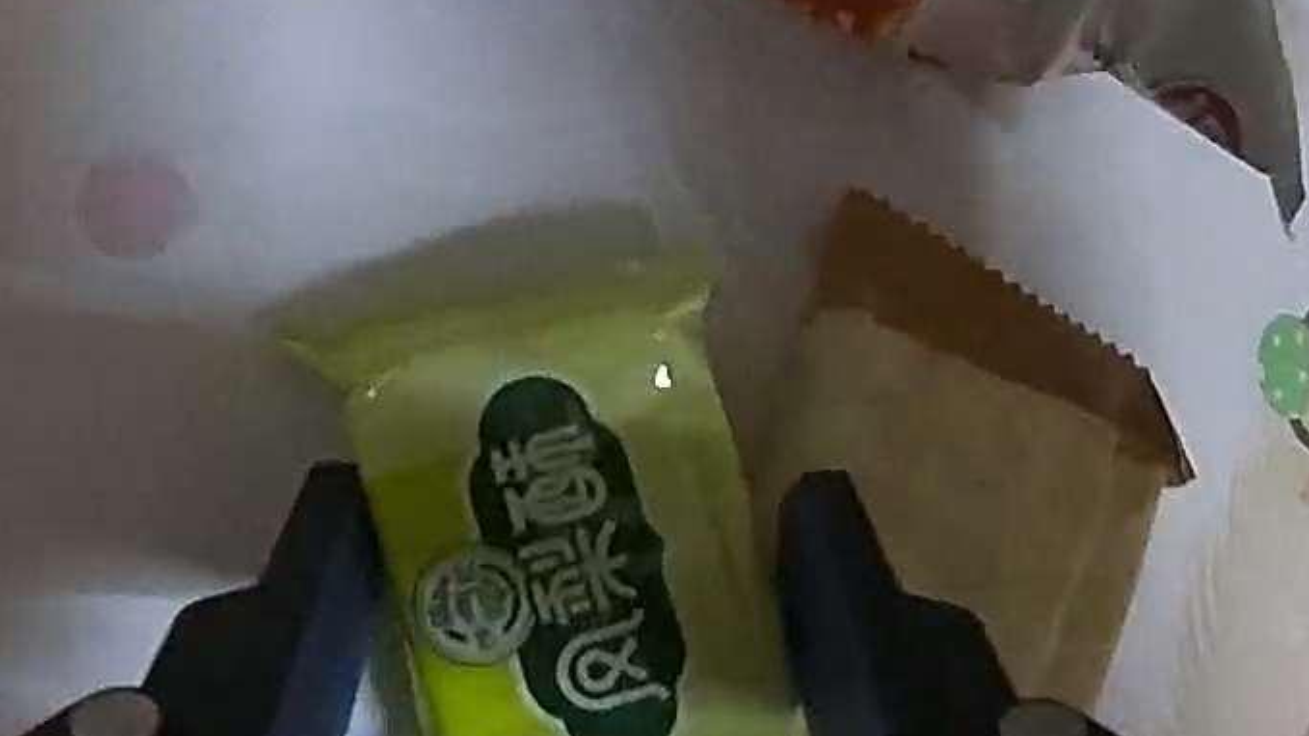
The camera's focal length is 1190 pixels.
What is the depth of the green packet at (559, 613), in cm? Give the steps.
Actual size ≈ 3.5 cm
Edges: (407, 647), (759, 569)
Apparent size = √((759 − 407)² + (647 − 569)²) = 361 px
Depth = focal length × actual size / apparent size = 1190 × 3.5 / 361 = 11.5 cm
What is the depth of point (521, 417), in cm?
11.5
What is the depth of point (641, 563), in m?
0.11
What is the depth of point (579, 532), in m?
0.11
